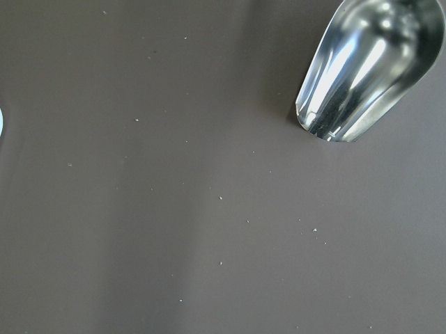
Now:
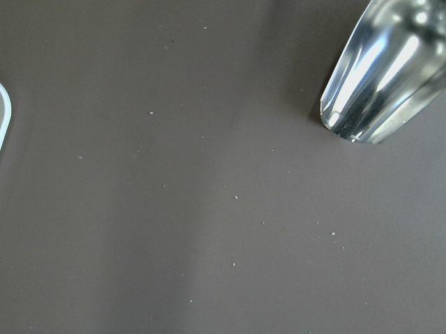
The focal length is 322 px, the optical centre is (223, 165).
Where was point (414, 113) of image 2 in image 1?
[384, 111]
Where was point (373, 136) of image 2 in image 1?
[347, 135]
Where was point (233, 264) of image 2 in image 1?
[220, 264]
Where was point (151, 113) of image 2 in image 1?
[137, 120]
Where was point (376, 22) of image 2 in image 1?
[345, 27]
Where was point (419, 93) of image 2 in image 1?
[389, 92]
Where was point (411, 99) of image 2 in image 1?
[381, 98]
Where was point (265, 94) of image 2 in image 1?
[244, 98]
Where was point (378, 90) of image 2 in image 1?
[350, 90]
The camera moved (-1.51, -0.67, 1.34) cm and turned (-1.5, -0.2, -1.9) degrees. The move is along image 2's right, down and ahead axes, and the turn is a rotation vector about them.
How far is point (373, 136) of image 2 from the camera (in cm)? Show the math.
Match in image 1: (347, 135)
Lens distortion: small
Corrected for the turn = (347, 135) rotated by (1.5, 0.2, 1.9) degrees = (350, 131)
Disparity in x = 350 − 373 = -23 px
Pixels from centre = 350 − 223 = 127 px
Depth = (focal length × move right − pixels from centre × move ahead) / disparity = (322 × (-1.51) − 127 × 1.34) / (-23) = (-486.22 − 170.18) / (-23) = -656.4 / (-23) = 28.5 cm
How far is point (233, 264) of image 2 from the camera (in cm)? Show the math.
Match in image 1: (220, 264)
Lens distortion: small
Corrected for the turn = (220, 264) rotated by (1.5, 0.2, 1.9) degrees = (218, 255)
Disparity in x = 218 − 233 = -15 px
Pixels from centre = 218 − 223 = -5 px
Depth = (focal length × move right − pixels from centre × move ahead) / disparity = (322 × (-1.51) − (-5) × 1.34) / (-15) = (-486.22 − (-6.7)) / (-15) = -479.52 / (-15) = 32.0 cm
